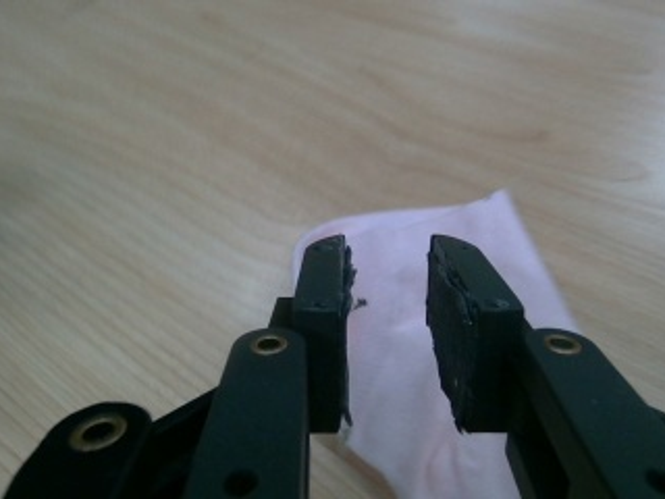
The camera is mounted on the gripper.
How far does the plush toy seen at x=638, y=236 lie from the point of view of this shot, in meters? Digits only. No plush toy in view.
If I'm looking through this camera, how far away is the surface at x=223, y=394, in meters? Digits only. 0.061
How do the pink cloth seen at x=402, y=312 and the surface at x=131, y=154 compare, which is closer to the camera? pink cloth seen at x=402, y=312
